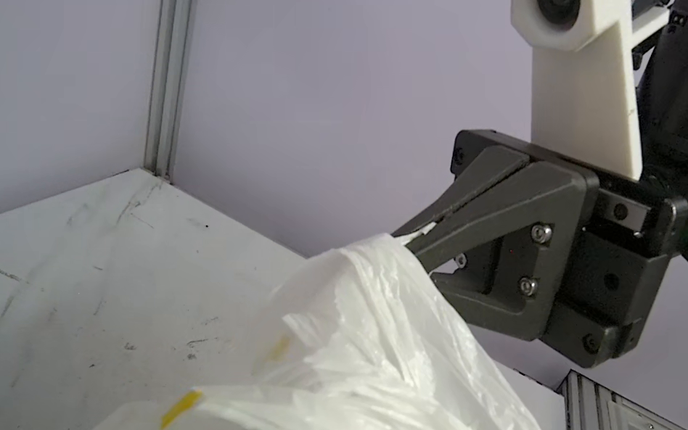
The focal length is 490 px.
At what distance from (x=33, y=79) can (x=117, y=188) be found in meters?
0.158

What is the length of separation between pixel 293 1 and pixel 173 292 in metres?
0.383

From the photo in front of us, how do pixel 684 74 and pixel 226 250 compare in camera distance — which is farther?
pixel 226 250

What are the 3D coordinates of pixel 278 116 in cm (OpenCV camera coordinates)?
(-8.7, -12.7, 76.4)

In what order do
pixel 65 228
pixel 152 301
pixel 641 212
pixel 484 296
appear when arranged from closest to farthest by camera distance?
pixel 641 212 < pixel 484 296 < pixel 152 301 < pixel 65 228

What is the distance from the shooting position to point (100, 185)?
728 millimetres

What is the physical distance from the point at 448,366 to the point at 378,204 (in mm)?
614

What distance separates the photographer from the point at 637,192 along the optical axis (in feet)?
0.575

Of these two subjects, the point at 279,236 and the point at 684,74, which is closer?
the point at 684,74

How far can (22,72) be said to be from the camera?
611 mm

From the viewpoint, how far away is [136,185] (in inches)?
29.88

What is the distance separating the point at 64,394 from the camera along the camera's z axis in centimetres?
44.4

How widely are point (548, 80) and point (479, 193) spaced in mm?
53

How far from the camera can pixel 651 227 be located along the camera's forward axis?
16.9cm

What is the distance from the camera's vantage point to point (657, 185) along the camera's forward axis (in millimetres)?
182

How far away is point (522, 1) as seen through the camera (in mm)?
180

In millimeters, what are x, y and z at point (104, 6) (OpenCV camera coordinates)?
(-271, -220, 672)

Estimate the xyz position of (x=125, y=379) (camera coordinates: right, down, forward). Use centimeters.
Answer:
(-19.6, 14.5, 47.2)

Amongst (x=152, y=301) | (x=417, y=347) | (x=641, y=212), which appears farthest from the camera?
(x=152, y=301)

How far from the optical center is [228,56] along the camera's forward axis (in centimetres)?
76.5

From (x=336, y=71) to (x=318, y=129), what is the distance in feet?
0.263

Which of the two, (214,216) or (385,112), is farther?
(214,216)

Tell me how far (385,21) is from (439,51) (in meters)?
0.078
